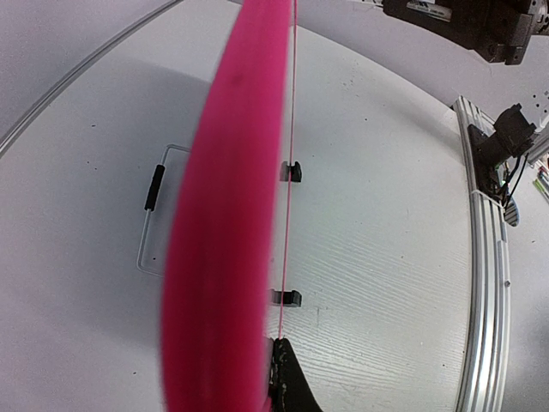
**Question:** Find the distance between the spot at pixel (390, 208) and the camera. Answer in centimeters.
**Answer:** That's 39.2 cm.

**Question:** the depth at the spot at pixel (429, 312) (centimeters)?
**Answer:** 32.8 cm, roughly.

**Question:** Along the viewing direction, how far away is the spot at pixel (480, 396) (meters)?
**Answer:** I'd estimate 0.271 m.

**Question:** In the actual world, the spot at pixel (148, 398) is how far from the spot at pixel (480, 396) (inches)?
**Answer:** Roughly 16.9 in in a straight line.

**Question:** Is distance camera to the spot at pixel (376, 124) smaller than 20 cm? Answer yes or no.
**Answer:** No.

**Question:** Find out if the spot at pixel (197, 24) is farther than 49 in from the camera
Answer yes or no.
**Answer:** No.

